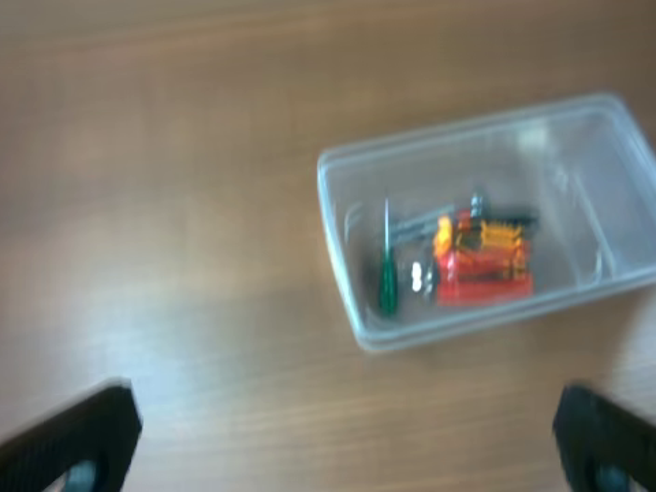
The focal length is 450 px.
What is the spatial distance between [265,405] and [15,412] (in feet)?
0.823

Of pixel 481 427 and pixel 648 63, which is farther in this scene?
pixel 648 63

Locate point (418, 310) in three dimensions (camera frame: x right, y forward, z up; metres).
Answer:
(0.097, 0.466, -0.069)

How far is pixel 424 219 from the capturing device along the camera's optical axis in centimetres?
49.8

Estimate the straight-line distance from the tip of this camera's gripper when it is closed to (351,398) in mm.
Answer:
366

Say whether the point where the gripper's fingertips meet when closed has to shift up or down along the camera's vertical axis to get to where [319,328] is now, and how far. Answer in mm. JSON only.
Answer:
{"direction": "down", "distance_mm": 53}

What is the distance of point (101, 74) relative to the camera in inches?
23.32

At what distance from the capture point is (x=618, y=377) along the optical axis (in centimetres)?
43.2

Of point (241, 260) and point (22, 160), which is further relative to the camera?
point (22, 160)

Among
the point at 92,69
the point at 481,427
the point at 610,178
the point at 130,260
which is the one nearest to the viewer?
the point at 481,427

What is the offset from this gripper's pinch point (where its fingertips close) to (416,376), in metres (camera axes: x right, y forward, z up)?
(0.086, 0.349, -0.098)

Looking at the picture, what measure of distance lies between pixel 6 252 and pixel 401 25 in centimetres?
56.1

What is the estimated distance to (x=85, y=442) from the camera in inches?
3.09

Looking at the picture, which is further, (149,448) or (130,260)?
(130,260)

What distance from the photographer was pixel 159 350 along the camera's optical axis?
0.468m

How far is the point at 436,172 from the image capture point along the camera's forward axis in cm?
51.7

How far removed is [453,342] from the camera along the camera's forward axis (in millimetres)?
453

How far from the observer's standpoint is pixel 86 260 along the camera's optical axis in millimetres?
506

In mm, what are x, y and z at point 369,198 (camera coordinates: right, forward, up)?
(49, 511, 54)

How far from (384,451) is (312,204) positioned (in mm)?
272

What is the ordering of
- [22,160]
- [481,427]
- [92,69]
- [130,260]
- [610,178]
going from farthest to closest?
[92,69] → [22,160] → [130,260] → [610,178] → [481,427]

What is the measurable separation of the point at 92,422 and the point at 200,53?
23.69 inches

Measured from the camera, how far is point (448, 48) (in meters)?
0.580

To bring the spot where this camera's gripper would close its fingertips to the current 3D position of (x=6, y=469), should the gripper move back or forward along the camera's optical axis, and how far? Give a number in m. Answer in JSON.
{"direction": "back", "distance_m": 0.033}

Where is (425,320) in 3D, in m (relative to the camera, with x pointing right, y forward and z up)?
(0.103, 0.461, -0.078)

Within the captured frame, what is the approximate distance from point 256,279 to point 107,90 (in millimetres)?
327

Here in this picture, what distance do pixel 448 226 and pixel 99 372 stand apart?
395 millimetres
